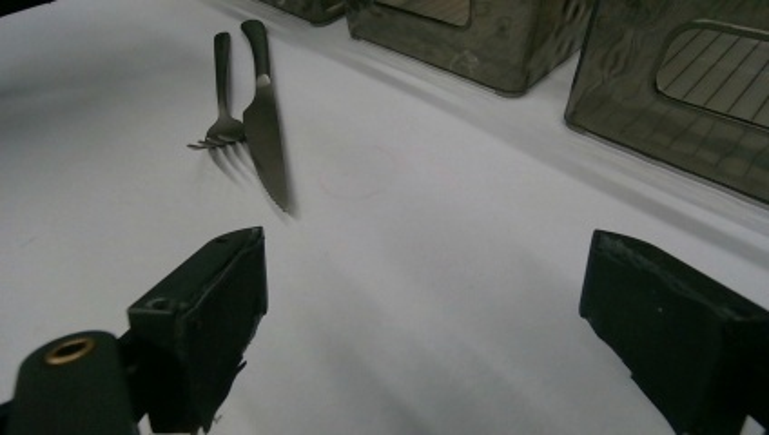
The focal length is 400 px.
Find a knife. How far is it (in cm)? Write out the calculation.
Position in the image: (260, 115)
Endpoints: (243, 119), (277, 114)
Span in pixels = √((277 − 243)² + (119 − 114)²) = 34 px
True span ≈ 2.1 cm
Depth = focal length × true span ÷ span in pixels = 400 × 2.1 ÷ 34 = 24.7 cm
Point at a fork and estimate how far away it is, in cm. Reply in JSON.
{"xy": [225, 133], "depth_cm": 22.7}
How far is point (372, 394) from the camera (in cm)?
12.8
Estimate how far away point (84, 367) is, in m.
0.055
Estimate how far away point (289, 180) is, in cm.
19.8
